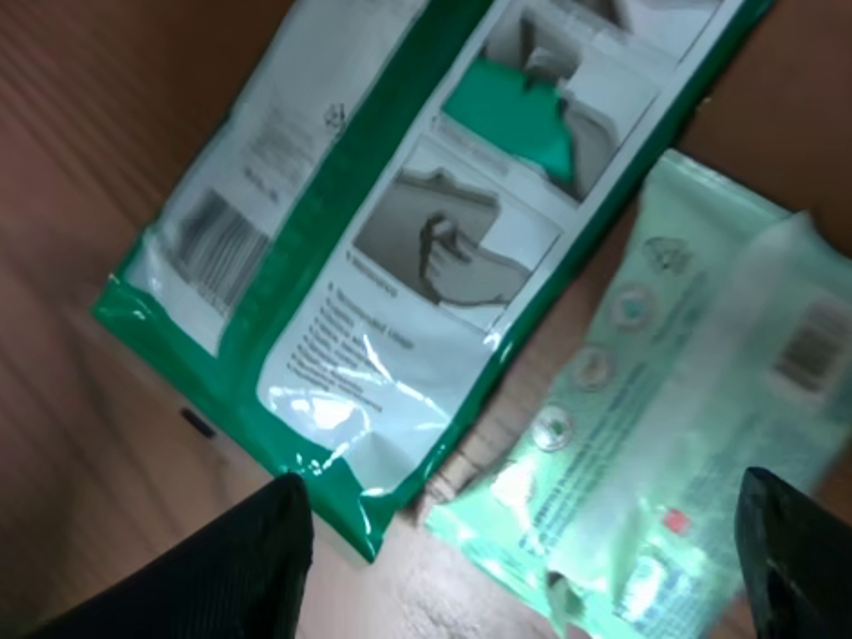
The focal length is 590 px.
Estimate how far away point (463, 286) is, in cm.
17.2
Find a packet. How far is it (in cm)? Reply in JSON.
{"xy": [742, 357], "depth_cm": 15.1}
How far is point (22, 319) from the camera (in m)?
0.23
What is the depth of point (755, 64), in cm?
17.4
